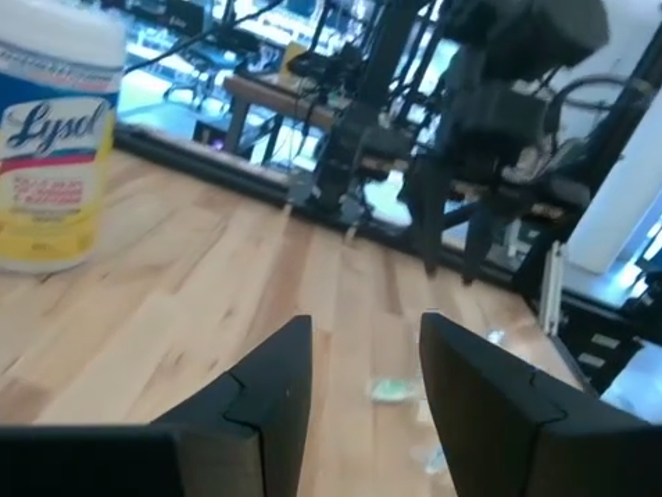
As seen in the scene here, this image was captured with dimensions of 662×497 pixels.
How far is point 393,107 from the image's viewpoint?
66.0 cm

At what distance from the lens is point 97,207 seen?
399 millimetres

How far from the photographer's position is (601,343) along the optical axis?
0.766 meters

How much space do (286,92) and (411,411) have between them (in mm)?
1810

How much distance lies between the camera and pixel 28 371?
0.958ft

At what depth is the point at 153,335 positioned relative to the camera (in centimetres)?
36.4

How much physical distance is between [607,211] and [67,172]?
4495 millimetres

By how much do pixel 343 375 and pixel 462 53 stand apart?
30.0 cm

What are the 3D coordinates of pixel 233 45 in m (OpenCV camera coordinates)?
(-0.819, -1.711, 3.778)

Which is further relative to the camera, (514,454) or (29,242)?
(29,242)

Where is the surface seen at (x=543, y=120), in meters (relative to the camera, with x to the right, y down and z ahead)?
(0.145, -0.088, 0.306)

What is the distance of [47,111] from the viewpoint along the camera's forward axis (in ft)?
1.054

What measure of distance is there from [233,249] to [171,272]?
4.15 inches

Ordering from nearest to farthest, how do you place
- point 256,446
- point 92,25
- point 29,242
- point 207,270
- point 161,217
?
point 256,446
point 92,25
point 29,242
point 207,270
point 161,217

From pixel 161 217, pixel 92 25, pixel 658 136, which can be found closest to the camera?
pixel 92 25

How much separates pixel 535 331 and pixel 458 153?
16.07 inches

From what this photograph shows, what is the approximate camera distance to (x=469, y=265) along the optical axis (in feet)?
1.137

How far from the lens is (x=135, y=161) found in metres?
0.682

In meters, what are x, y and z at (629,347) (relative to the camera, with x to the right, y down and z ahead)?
(0.515, 0.171, 0.767)

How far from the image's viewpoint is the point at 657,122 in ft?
12.059

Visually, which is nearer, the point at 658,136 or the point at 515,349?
the point at 515,349

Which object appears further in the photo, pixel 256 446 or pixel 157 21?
pixel 157 21
